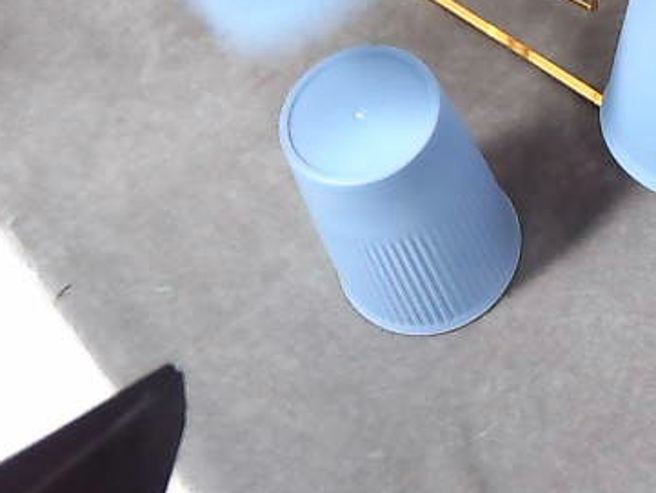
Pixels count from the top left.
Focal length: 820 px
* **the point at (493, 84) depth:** 385mm.
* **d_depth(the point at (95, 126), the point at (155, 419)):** 336mm.
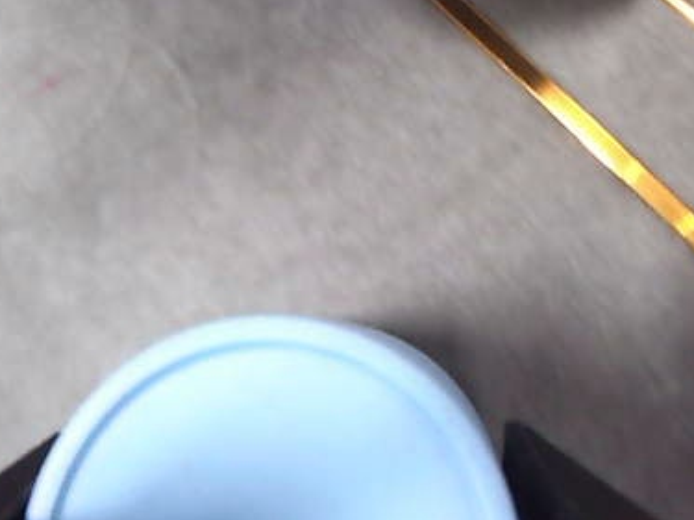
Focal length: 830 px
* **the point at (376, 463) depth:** 94mm.
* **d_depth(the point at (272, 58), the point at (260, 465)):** 127mm.
